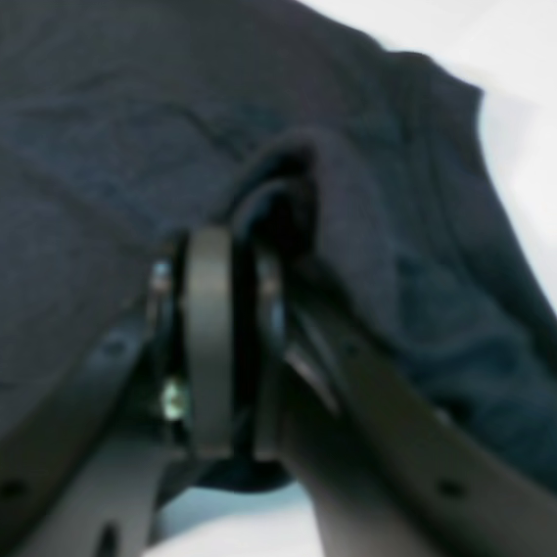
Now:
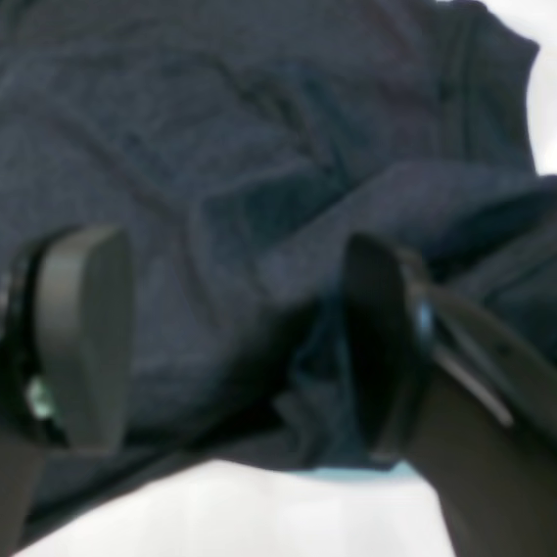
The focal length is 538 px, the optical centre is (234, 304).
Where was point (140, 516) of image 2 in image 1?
out of view
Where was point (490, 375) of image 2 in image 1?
on the gripper
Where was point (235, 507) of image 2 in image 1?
out of view
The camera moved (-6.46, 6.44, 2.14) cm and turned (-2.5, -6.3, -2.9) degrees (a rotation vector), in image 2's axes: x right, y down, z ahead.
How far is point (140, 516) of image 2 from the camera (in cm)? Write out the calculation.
Same point in image 1: out of view, so can't triangulate
Depth ≈ 17.9 cm
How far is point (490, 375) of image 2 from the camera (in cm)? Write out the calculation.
Same point in image 1: it moves with the camera, so can't triangulate
Depth ≈ 7.0 cm
